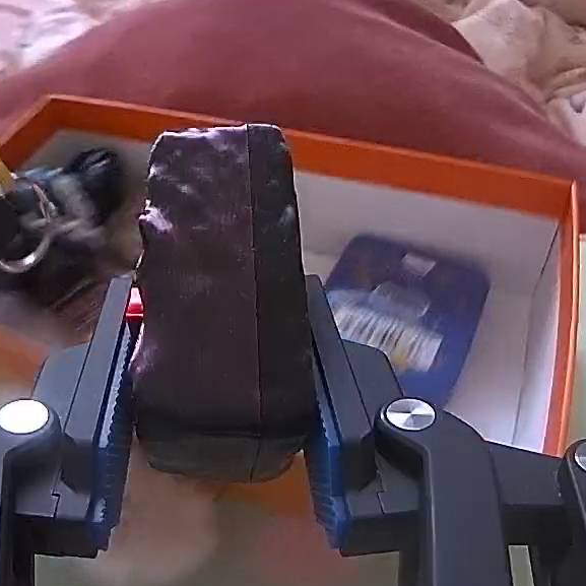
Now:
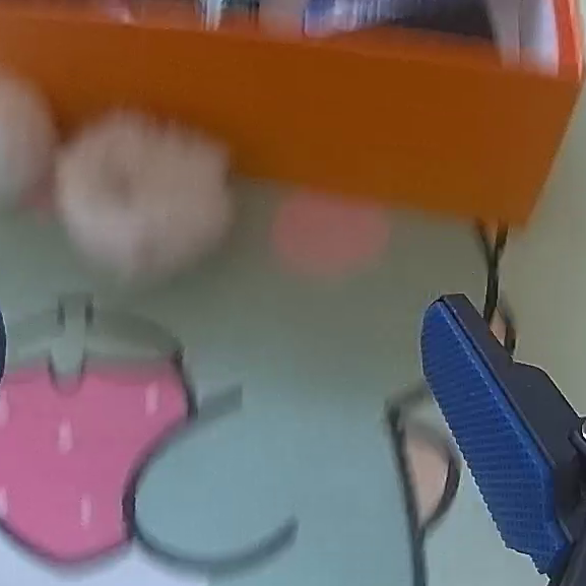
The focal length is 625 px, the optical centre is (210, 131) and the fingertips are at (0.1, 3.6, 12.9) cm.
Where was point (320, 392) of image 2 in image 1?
out of view
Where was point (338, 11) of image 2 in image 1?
[342, 315]
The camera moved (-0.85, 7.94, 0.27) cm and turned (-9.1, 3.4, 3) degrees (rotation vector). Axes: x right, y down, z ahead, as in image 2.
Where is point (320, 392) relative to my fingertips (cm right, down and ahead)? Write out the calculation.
Match in image 1: out of view, so can't triangulate
Estimated depth ≈ 15.4 cm
Right of the camera ≈ 2.9 cm
Down from the camera ≈ 7.0 cm
Offset = (right, down, depth) − fingertips = (2.9, 7.0, 15.4) − (0.1, 3.6, 12.9) = (2.8, 3.4, 2.5) cm
Between the fingers? no
